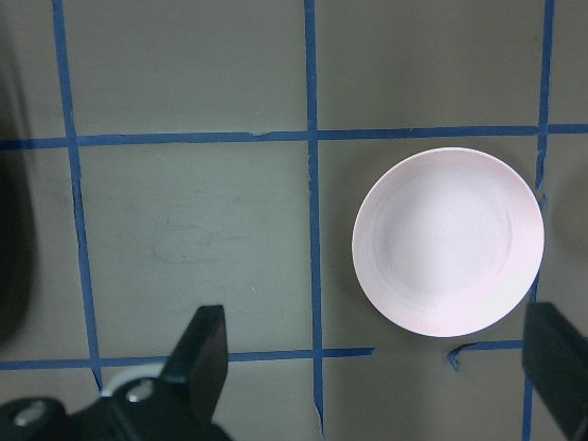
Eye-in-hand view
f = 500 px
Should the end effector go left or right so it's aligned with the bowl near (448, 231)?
right
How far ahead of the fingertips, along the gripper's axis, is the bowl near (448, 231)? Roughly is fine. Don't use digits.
thirty-six centimetres
